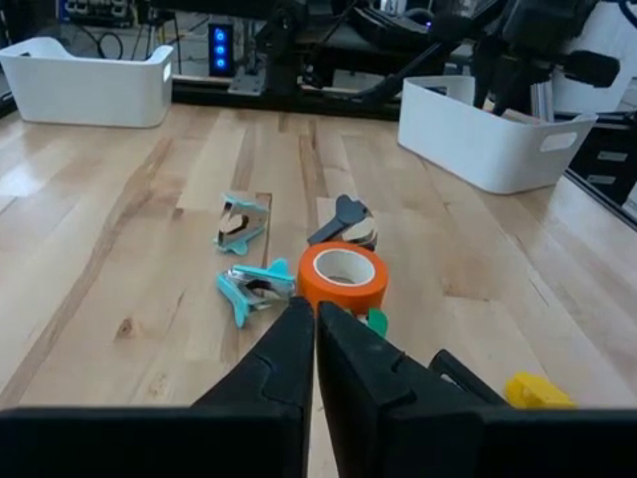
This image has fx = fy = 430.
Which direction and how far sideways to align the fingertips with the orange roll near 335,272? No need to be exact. Right: 3 cm
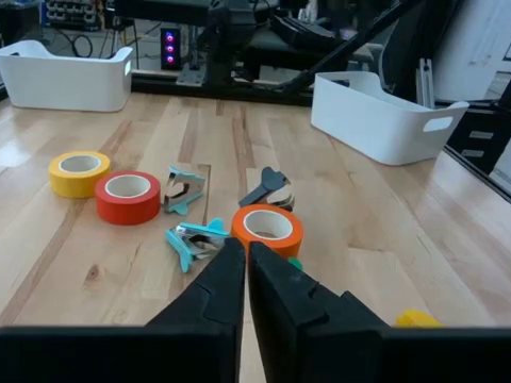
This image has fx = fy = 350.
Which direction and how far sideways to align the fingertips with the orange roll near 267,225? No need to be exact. Right: 3 cm
